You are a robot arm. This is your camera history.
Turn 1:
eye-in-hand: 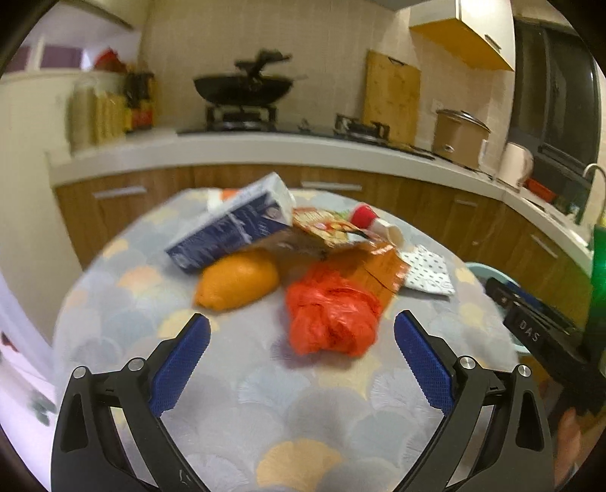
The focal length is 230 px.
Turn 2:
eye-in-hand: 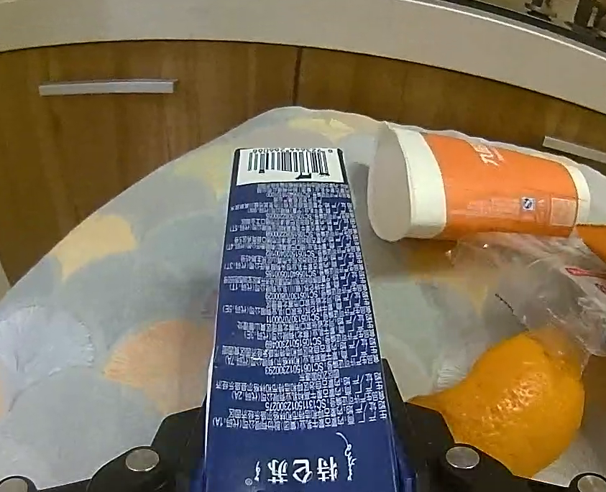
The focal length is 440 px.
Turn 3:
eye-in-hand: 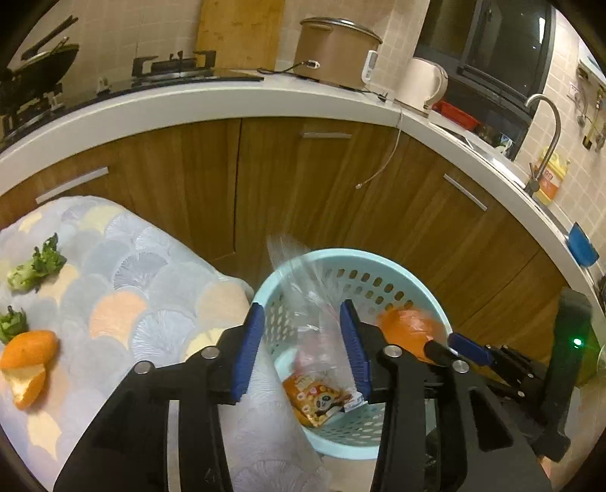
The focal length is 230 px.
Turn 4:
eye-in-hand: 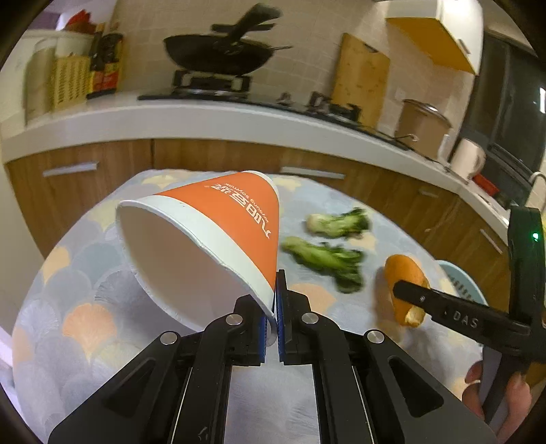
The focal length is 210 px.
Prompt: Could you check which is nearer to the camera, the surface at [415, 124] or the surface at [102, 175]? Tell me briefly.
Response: The surface at [102, 175] is closer.

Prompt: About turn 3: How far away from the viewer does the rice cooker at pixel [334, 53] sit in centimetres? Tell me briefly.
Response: Depth: 49.4 centimeters.

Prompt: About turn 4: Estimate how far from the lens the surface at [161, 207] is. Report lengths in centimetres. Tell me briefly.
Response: About 7.3 centimeters from the camera.

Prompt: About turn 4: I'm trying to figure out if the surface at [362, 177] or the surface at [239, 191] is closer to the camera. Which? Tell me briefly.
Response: The surface at [239, 191] is closest.

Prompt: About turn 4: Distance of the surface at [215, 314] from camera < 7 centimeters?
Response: no

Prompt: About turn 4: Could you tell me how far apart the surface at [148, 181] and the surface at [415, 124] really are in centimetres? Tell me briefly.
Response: Somewhere around 98.0 centimeters.

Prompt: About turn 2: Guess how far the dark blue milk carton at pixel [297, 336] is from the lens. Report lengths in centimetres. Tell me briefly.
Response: Around 9.5 centimeters.

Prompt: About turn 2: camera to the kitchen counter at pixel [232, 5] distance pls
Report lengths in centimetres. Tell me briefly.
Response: I'd say 30.4 centimeters.

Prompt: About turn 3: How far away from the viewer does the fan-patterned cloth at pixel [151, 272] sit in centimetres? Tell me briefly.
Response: I'd estimate 17.2 centimeters.

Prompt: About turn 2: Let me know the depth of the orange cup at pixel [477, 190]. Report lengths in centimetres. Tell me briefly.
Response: 19.1 centimeters or so.

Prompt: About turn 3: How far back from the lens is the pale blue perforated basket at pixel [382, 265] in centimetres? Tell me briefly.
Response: Looks like 32.2 centimeters.

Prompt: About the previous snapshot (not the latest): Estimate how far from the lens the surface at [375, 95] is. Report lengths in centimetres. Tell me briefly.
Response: I'd estimate 65.1 centimeters.

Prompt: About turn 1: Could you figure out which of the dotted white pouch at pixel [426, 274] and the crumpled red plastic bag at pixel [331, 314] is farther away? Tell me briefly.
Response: It would be the dotted white pouch.

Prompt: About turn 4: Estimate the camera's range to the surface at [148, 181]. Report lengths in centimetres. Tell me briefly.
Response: It's roughly 24.6 centimeters from the lens.

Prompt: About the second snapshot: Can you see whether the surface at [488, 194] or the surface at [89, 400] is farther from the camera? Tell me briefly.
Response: That would be the surface at [488, 194].

